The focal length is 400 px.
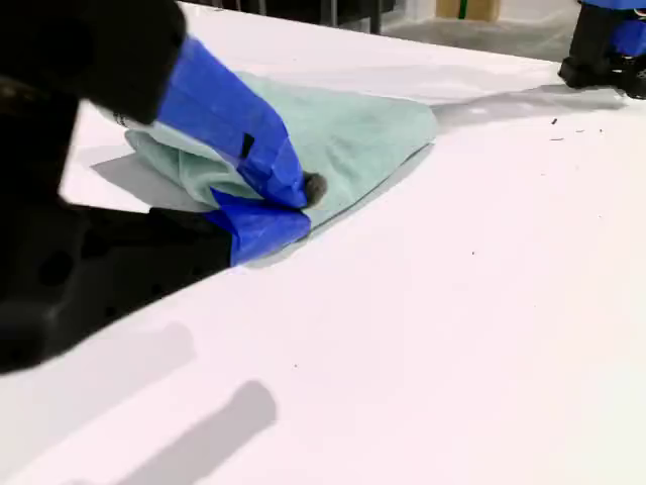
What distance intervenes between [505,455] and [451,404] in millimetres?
17

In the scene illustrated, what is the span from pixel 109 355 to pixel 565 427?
13.1 cm

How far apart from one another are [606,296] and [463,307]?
0.157 feet

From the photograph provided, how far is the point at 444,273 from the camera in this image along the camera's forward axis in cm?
14.2

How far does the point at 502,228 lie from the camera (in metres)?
0.158

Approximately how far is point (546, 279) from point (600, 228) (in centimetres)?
4.0

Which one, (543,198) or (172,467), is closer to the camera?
(172,467)

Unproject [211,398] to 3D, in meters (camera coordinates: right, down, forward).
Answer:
(-0.032, 0.042, 0.110)

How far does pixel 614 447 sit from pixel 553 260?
66 mm

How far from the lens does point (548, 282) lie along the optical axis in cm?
13.6

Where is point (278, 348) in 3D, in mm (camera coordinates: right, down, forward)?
(-15, 30, 121)

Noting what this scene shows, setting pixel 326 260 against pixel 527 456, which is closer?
pixel 527 456

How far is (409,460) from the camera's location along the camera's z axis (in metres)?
0.097

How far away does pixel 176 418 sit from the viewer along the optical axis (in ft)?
0.348

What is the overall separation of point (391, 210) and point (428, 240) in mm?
23

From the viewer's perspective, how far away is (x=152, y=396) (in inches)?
4.37

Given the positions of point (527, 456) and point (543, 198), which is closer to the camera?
point (527, 456)

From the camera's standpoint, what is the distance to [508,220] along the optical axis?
0.530 feet

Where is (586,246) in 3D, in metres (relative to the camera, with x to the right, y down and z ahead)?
(0.098, -0.001, 0.149)

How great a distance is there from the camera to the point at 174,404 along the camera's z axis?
109 millimetres

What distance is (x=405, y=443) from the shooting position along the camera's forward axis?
0.100 metres
